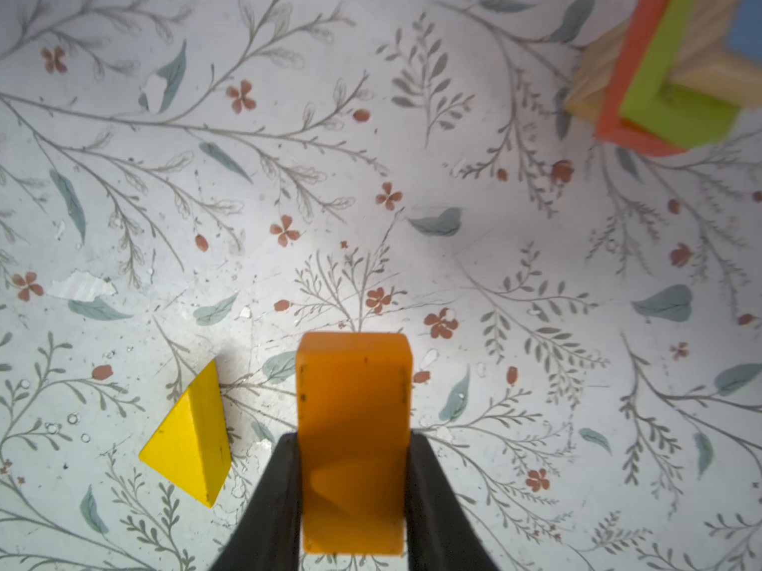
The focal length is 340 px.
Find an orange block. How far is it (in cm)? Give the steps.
Pixel: (353, 368)
Edges: (299, 443), (408, 443)
Size in pixels = 408 - 299 = 109 px
Real size ≈ 2.7 cm
Distance = focal length * real size / size in pixels = 340 * 2.7 / 109 = 8.4 cm
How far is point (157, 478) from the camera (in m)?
0.186
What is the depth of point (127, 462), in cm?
18.4
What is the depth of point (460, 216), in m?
0.171
